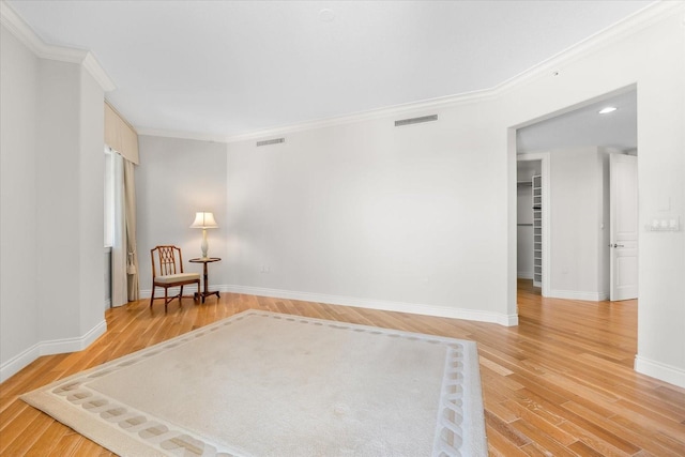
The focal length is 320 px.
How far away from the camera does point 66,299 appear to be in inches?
121

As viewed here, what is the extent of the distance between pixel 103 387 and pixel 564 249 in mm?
6884

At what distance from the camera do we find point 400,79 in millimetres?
3701

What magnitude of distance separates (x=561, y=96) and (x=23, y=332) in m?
5.46

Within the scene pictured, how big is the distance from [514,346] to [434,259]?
1.47 meters

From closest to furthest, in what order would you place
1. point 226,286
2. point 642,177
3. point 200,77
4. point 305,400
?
point 305,400, point 642,177, point 200,77, point 226,286

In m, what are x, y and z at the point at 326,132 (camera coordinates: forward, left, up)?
(5.11, 0.25, 1.55)

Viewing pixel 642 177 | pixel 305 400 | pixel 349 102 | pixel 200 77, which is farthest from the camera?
pixel 349 102

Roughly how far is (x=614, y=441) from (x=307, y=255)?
4166 mm

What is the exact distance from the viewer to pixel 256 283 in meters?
5.74

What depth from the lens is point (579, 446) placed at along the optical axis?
170cm

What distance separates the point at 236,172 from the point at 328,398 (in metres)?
4.70

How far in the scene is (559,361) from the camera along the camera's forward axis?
285 cm

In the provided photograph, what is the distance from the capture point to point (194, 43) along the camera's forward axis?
2945 millimetres

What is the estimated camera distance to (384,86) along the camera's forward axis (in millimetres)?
3863

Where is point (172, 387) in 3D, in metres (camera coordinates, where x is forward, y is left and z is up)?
(2.31, 1.23, -1.16)

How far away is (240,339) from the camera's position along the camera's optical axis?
3.37 meters

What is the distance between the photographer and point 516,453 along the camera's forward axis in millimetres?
1646

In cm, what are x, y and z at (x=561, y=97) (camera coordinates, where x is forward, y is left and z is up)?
(321, -221, 132)

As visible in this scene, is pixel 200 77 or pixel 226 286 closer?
pixel 200 77

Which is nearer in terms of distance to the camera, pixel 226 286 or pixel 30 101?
pixel 30 101

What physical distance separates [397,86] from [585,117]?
265 cm

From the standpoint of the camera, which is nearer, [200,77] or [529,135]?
[200,77]
